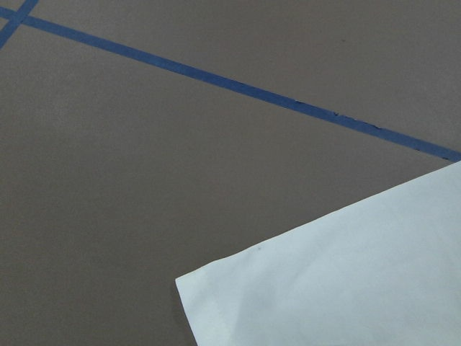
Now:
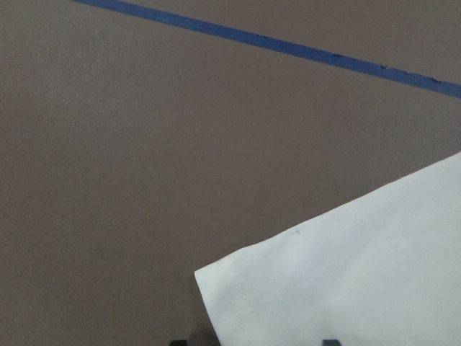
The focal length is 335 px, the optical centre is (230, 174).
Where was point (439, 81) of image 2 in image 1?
[379, 128]
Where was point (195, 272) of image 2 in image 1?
[176, 279]
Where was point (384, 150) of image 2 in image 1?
[332, 183]
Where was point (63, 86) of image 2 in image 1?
[67, 118]
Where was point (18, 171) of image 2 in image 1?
[28, 191]
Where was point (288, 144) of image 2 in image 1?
[255, 176]
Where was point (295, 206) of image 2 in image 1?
[259, 227]
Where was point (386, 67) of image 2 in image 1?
[338, 114]
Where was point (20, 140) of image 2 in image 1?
[30, 164]
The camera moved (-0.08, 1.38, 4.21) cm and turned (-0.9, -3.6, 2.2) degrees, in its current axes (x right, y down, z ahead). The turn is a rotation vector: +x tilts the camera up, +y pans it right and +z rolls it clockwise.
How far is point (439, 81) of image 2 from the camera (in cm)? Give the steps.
In image 1: (379, 128)
Lens distortion: small
With the camera's turn undone = (379, 128) rotated by (0.9, 3.6, -2.2) degrees = (403, 115)
Parallax in x = 403 - 439 = -36 px
Pixels from centre = 403 - 230 = 173 px
Depth = (focal length * move right - pixels from centre * move ahead) / parallax = (335 * (-0.08) - 173 * 4.21) / (-36) = (-26.8 - 728.33) / (-36) = -755.13 / (-36) = 21.0 cm
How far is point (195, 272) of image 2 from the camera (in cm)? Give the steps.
In image 1: (176, 279)
Lens distortion: small
With the camera's turn undone = (176, 279) rotated by (0.9, 3.6, -2.2) degrees = (202, 274)
Parallax in x = 202 - 195 = 7 px, too small to triangulate
Estimated depth: about 16.4 cm
